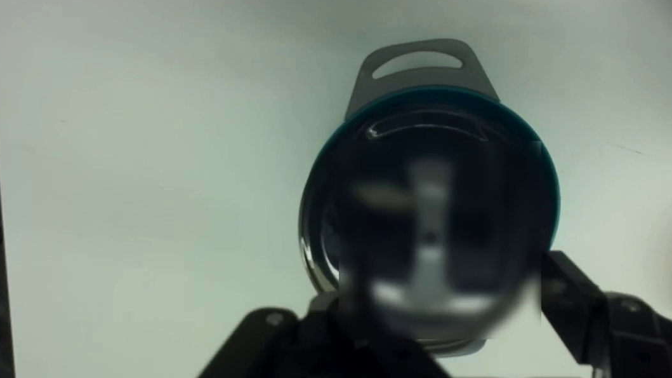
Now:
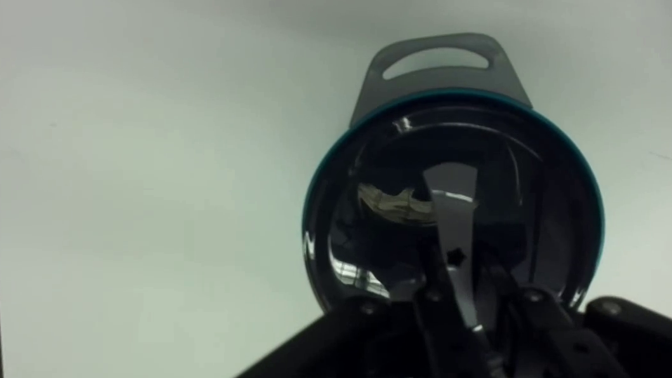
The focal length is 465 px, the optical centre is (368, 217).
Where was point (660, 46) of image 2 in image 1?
[612, 48]
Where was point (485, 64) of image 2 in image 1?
[459, 64]
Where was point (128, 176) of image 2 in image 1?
[133, 169]
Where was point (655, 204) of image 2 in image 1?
[609, 187]
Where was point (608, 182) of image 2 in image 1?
[569, 168]
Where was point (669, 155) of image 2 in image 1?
[620, 144]
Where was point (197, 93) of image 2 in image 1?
[198, 92]
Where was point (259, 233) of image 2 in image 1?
[257, 219]
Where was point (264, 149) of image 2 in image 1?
[262, 142]
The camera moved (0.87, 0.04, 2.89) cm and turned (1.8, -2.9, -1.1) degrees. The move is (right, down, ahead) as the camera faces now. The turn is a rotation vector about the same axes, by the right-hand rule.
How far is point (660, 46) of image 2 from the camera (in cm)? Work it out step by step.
Same point in image 1: (612, 48)
Lens distortion: small
With the camera's turn undone = (612, 48) rotated by (-1.8, 2.9, 1.1) degrees = (643, 65)
Disparity in y = 65 - 46 = 19 px
Pixels from centre = 65 - 217 = -152 px
Depth = (focal length * move down - pixels from centre * move ahead) / disparity = (465 * 0.04 - (-152) * 2.89) / 19 = (18.6 - (-439.28)) / 19 = 457.88 / 19 = 24.1 cm
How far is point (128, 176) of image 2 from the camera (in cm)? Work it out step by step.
Same point in image 1: (133, 169)
Lens distortion: small
With the camera's turn undone = (133, 169) rotated by (-1.8, 2.9, 1.1) degrees = (163, 181)
Disparity in x = 163 - 128 = 35 px
Pixels from centre = 163 - 368 = -205 px
Depth = (focal length * move right - pixels from centre * move ahead) / disparity = (465 * 0.87 - (-205) * 2.89) / 35 = (404.55 - (-592.45)) / 35 = 997 / 35 = 28.5 cm
